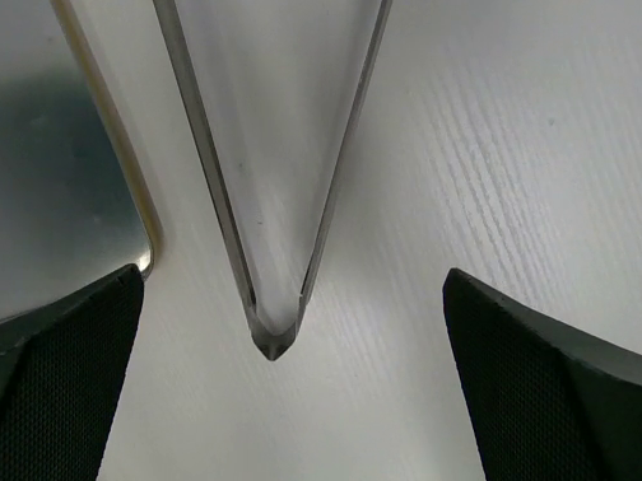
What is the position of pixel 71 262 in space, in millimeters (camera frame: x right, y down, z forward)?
(-131, 12, 256)

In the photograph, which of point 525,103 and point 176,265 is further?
point 176,265

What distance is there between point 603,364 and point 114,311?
107mm

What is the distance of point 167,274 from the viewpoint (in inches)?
10.05

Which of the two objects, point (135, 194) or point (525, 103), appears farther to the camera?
point (135, 194)

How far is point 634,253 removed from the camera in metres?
0.24

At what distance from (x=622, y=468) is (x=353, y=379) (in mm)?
200

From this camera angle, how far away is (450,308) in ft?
0.48

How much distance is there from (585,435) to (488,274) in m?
0.17

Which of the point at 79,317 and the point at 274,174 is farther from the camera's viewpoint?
the point at 274,174

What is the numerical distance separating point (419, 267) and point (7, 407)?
195 millimetres

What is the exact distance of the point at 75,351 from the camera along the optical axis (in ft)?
0.34

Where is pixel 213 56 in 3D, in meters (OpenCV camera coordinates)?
(-0.050, -0.085, 0.226)

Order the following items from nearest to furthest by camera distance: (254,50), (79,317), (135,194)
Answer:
(79,317)
(254,50)
(135,194)

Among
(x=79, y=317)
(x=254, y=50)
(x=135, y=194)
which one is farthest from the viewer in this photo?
(x=135, y=194)

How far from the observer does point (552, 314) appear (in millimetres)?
249

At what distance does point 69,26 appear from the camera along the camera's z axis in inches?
8.86

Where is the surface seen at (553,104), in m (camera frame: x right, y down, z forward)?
(0.104, -0.061, 0.224)

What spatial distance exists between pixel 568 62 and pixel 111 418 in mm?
224

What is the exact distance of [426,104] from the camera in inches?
8.93

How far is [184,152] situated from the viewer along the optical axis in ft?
0.78

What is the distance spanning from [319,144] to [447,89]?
63mm

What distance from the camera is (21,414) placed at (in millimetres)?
85
